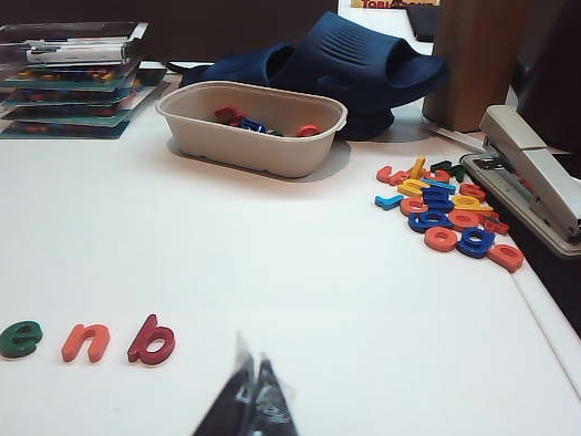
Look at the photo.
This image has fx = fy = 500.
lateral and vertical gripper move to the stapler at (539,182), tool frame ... 7.5 inches right and 5.1 inches down
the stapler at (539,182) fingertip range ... 14.2 inches
